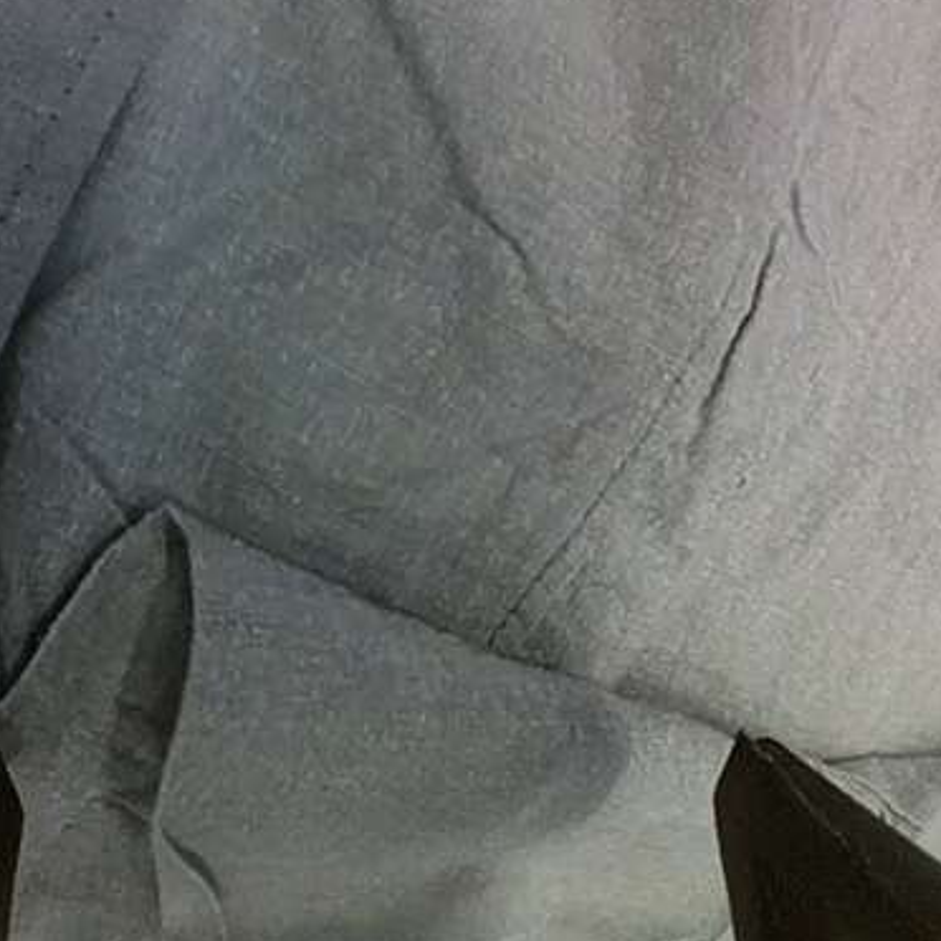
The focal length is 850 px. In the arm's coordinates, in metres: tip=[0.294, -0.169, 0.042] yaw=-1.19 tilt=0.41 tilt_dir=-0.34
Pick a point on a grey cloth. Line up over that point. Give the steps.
Grey cloth: pixel (514, 213)
Going straight down, the gripper lands at: (330, 732)
Offset right in the picture ≈ 0.024 m
Offset up in the picture ≈ 0.069 m
Picture right, in the arm's axes = (cos(yaw), sin(yaw)) = (cos(-1.19), sin(-1.19)) = (0.372, -0.928)
Picture up, in the arm's axes = (-sin(yaw), cos(yaw)) = (0.928, 0.372)
Move = offset right · picture right + offset up · picture up = 0.024 · (0.372, -0.928) + 0.069 · (0.928, 0.372) = (0.073, 0.003) m
New position = tip + move = (0.294, -0.169) + (0.073, 0.003) = (0.367, -0.166) m
Length of the move = √(0.073² + 0.003²) = 0.073 m
Lined up to begin with (within 0.02 m)? 0.073 ≥ 0.02, so no
